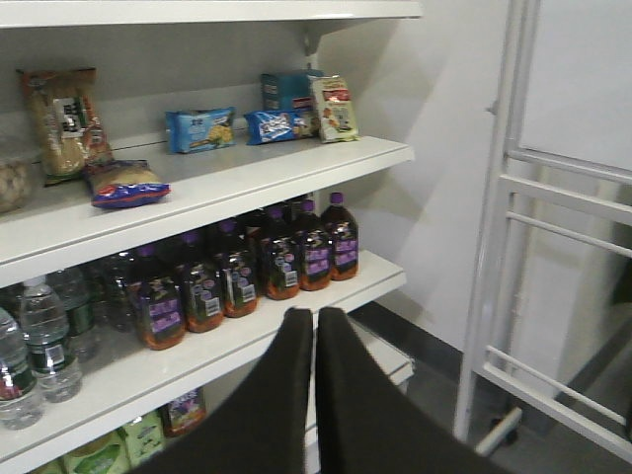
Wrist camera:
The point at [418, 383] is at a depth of 5 ft.
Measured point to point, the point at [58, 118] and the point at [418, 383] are 4 ft apart.
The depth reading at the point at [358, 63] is 4 ft.
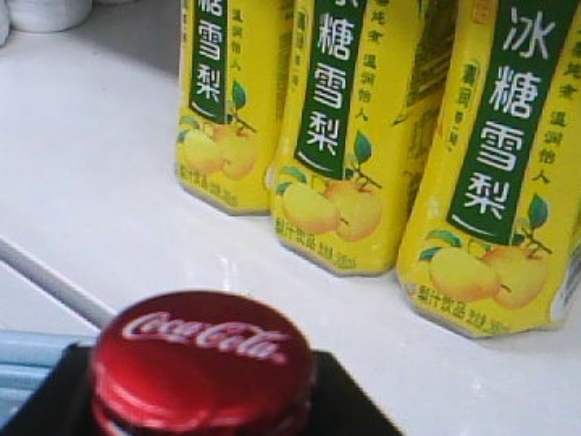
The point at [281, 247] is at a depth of 1 ft.
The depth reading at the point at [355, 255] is 1 ft.
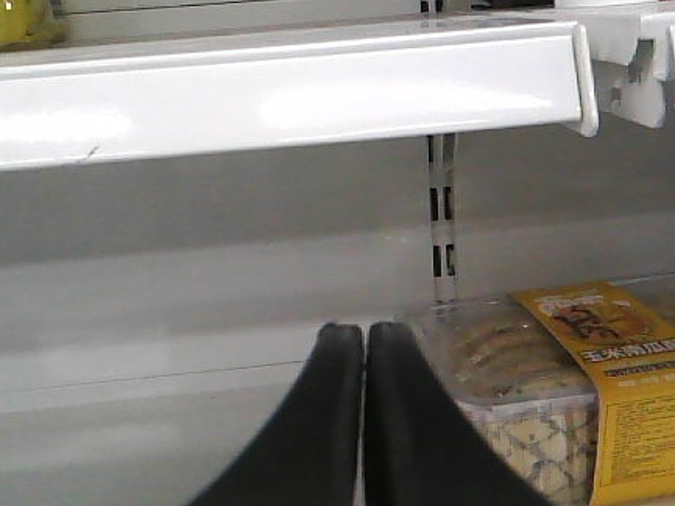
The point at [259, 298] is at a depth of 2 ft.
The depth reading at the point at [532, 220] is 2 ft.
